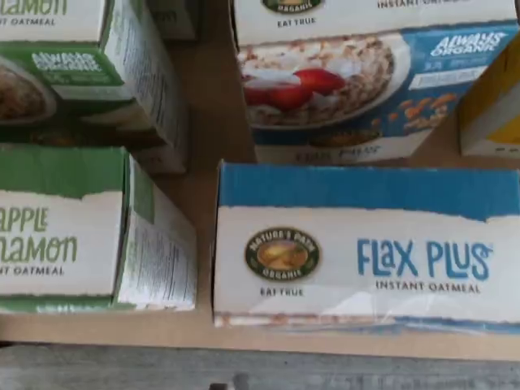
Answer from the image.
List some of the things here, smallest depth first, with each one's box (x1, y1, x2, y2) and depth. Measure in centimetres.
blue oatmeal box: [214, 163, 520, 333], 19.0 cm
green oatmeal box: [0, 145, 197, 313], 19.7 cm
green oatmeal box: [0, 0, 188, 173], 23.4 cm
blue oatmeal box: [233, 0, 518, 165], 24.5 cm
yellow box: [459, 36, 520, 158], 35.7 cm

